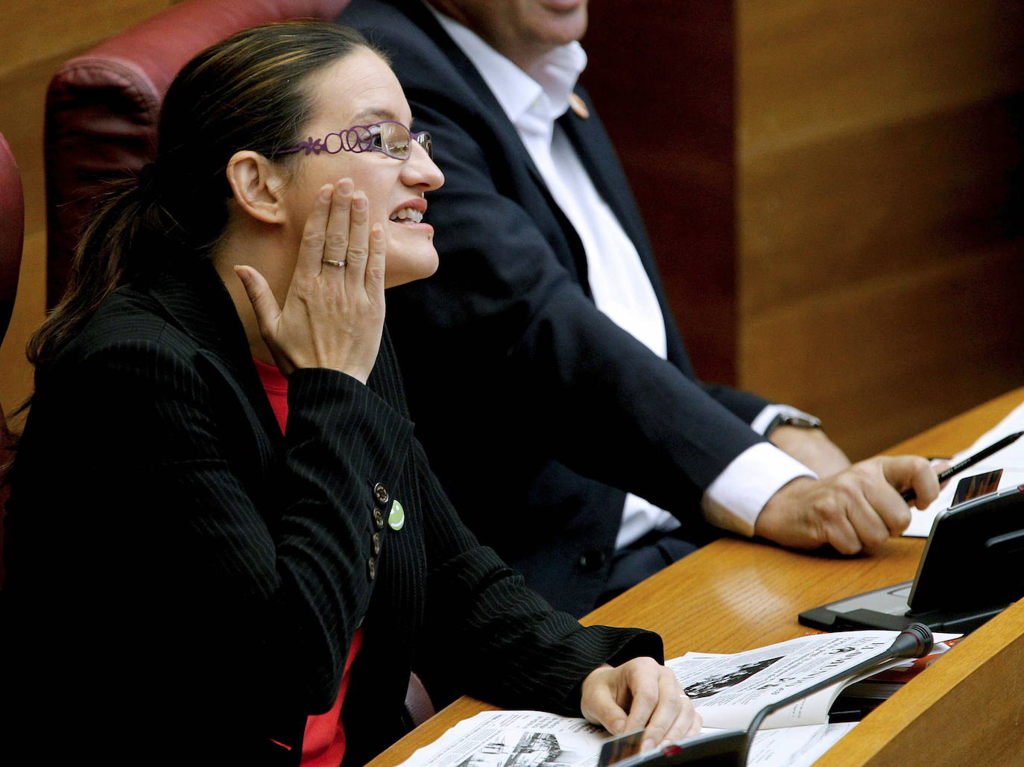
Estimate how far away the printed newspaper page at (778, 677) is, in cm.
537.8
